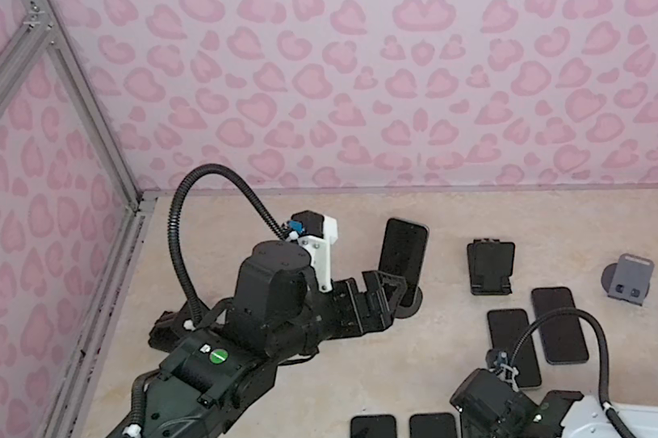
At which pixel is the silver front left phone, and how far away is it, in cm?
(546, 298), 105.4 cm
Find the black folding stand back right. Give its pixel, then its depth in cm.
(492, 250), 102.8 cm
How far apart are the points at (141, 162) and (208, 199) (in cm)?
14.6
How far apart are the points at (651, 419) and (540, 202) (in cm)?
70.9
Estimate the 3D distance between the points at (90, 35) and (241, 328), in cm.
69.0
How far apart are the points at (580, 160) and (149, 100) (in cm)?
83.3
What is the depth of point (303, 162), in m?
1.21
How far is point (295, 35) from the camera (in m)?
1.00
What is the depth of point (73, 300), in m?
1.06
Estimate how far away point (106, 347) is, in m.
1.01
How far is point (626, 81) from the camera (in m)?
1.08
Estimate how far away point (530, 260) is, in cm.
112.3
